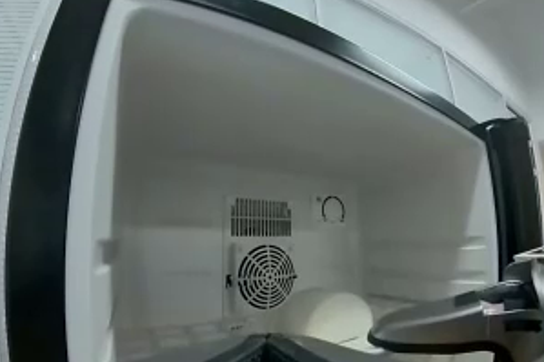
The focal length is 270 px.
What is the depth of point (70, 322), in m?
0.073
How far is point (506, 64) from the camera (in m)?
2.241
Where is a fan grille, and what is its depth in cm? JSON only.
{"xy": [262, 275], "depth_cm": 32.4}
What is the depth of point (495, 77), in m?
1.980
